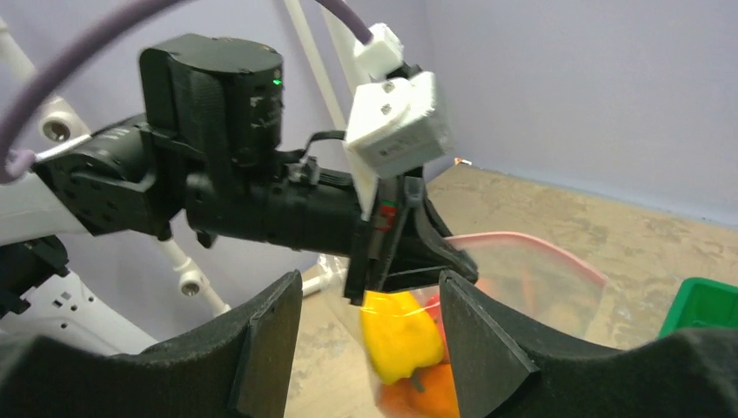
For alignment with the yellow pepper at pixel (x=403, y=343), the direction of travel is right.
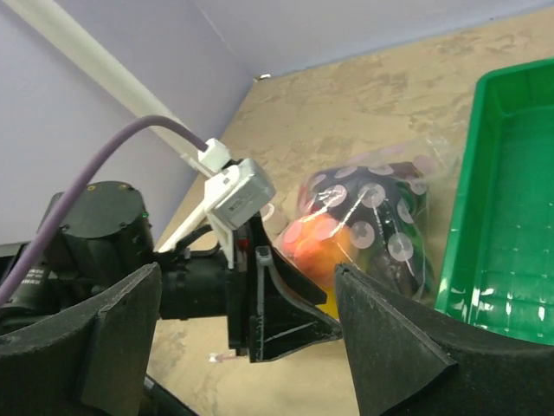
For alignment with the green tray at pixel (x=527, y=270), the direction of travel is right.
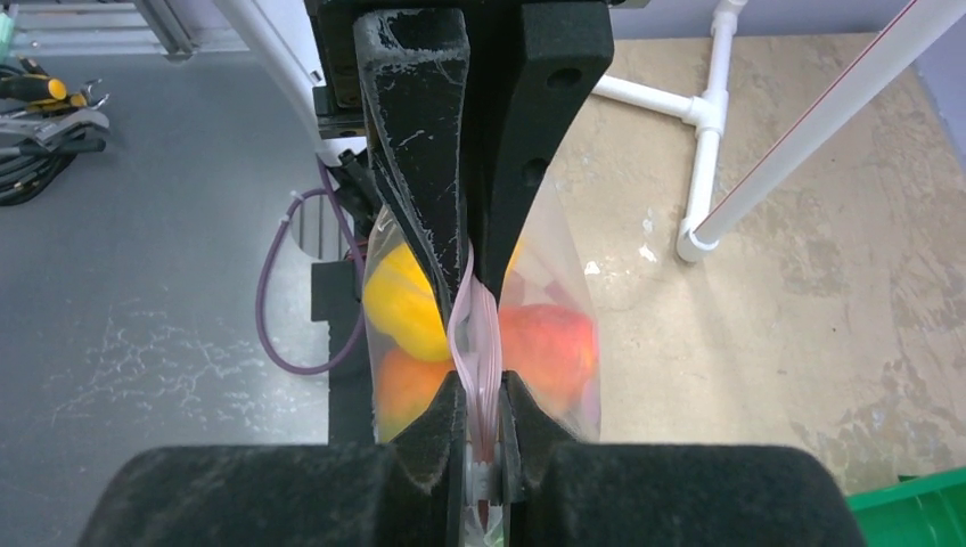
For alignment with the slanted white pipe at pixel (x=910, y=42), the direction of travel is right.
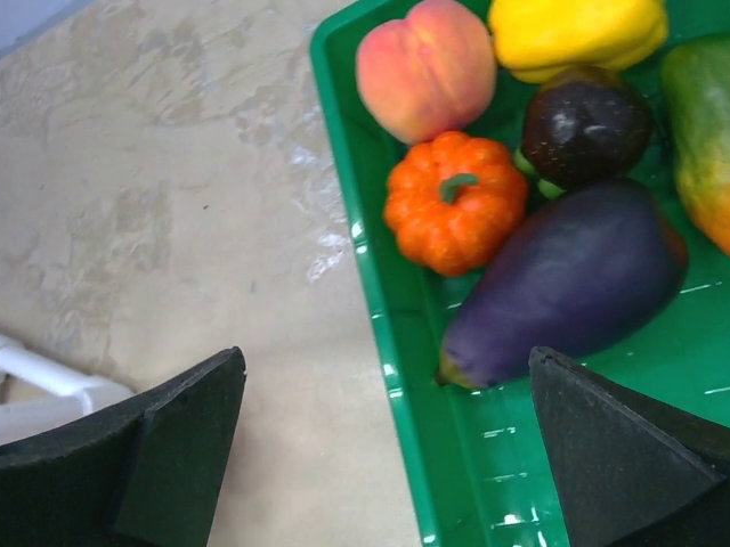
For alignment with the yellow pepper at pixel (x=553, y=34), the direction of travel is right.
